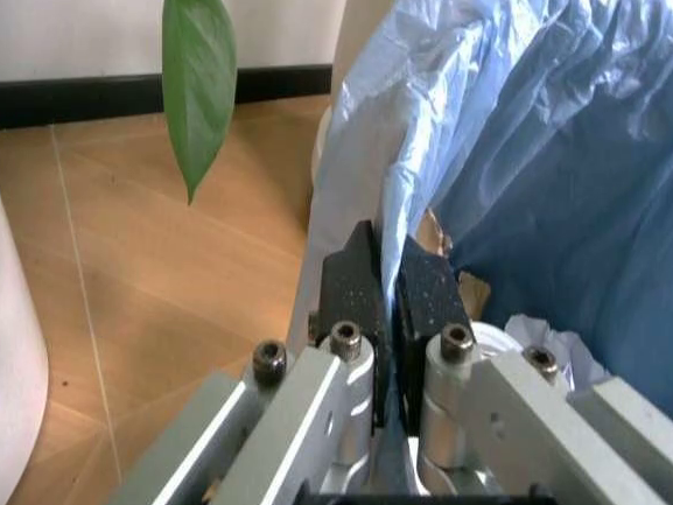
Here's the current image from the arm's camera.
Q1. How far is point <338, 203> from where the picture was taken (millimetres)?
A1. The camera is 147 millimetres from point <338, 203>.

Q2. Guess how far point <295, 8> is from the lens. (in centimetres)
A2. Roughly 77.4 centimetres from the viewpoint.

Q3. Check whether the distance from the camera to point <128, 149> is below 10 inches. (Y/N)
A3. N

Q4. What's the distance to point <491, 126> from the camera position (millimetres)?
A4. About 189 millimetres.

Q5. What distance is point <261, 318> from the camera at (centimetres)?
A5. 55.1 centimetres from the camera.

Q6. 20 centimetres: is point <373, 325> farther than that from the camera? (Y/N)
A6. N

